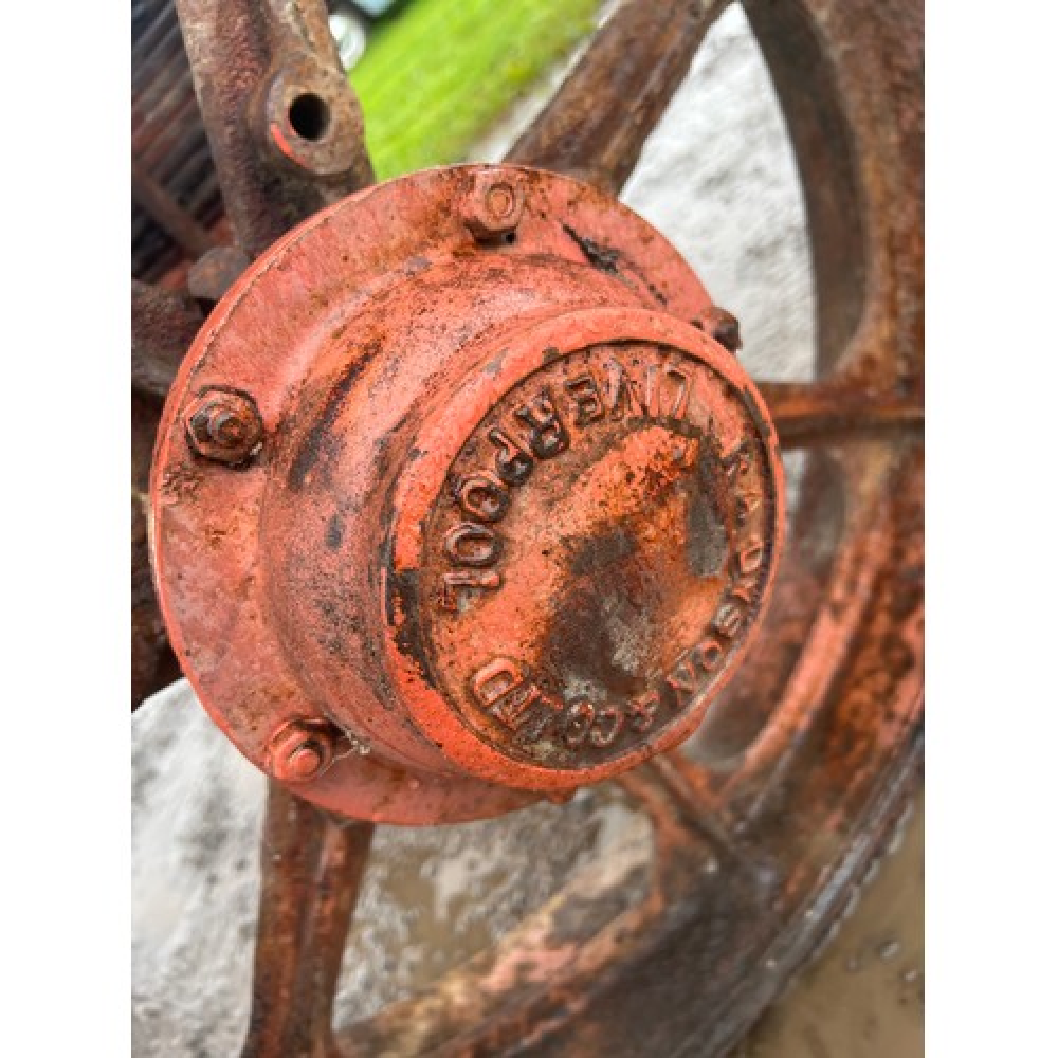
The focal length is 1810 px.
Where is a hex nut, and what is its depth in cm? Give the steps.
Pixel: (225, 426)
Opposite edges: (193, 403), (254, 449)
Span in the image = √((254 − 193)² + (449 − 403)²) = 76 px
Actual span ≈ 2.6 cm
Distance from the camera = focal length × actual span / span in the image = 1810 × 2.6 / 76 = 61.9 cm
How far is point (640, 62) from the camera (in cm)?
78.3
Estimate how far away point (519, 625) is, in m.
0.590
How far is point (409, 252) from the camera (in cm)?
64.1
